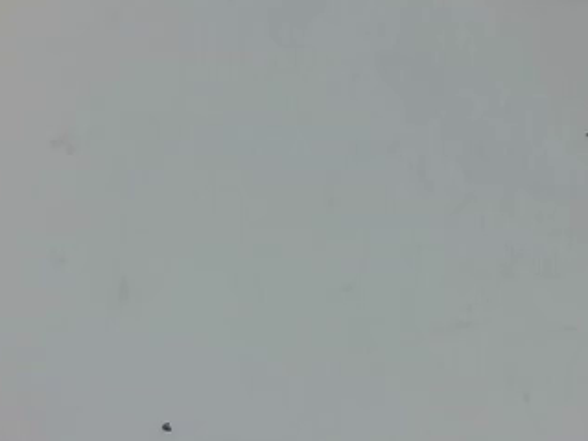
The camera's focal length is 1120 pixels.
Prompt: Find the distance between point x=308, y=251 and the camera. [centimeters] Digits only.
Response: 32.3

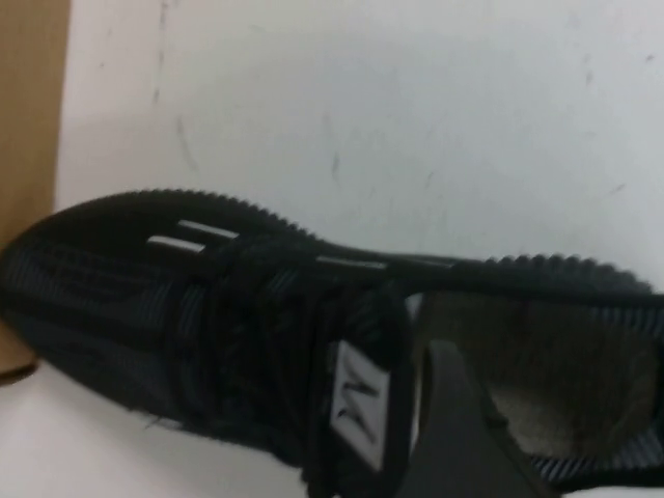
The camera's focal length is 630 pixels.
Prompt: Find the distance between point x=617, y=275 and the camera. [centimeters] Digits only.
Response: 25.0

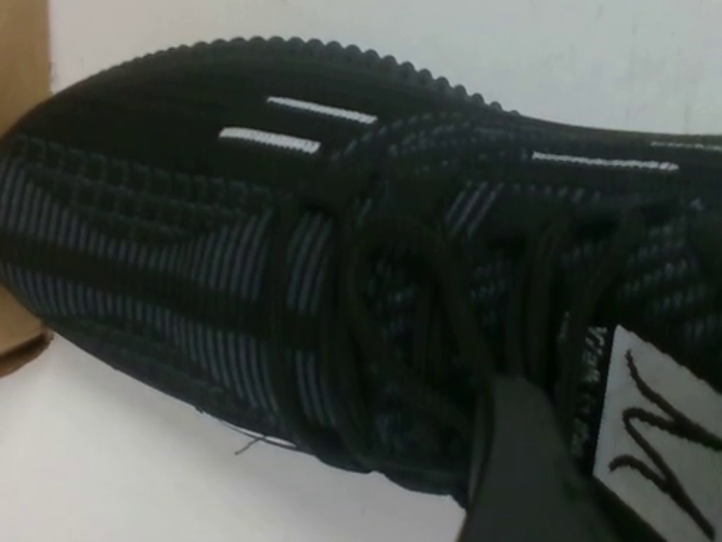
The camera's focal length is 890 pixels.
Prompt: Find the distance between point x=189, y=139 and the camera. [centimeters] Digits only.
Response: 19.6

